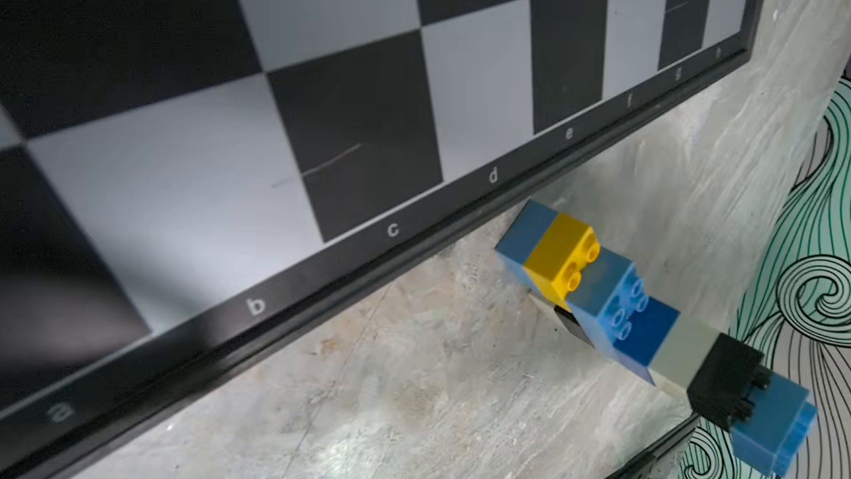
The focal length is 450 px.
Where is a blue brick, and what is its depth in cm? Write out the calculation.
Location: (636, 348)
Endpoints: (631, 370), (657, 299)
Size in the image = √((657 − 631)² + (370 − 299)²) = 76 px
Real size ≈ 3.5 cm
Distance = focal length × real size ÷ size in the image = 450 × 3.5 ÷ 76 = 20.7 cm
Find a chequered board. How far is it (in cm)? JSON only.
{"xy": [186, 55], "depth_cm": 8.1}
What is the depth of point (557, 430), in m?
0.363
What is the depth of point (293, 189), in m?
0.103
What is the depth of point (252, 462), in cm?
17.2
